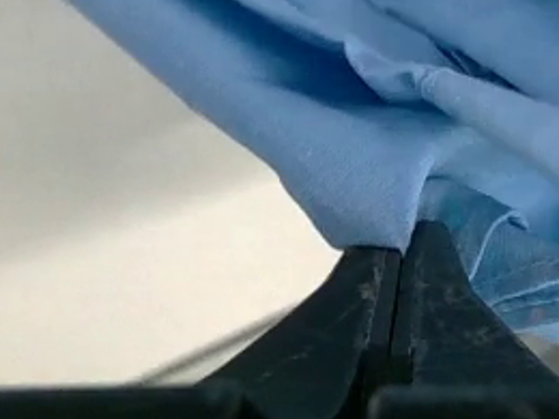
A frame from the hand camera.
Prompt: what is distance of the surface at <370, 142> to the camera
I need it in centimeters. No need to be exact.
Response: 14 cm.

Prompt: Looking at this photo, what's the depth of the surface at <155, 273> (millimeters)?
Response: 280 mm.

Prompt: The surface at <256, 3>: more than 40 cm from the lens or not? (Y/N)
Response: N.

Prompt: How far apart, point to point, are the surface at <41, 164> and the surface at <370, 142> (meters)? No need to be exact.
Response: 0.12 m.

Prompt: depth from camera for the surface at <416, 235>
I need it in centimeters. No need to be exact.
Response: 13 cm.

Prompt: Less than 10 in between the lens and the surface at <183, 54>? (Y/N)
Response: Y.

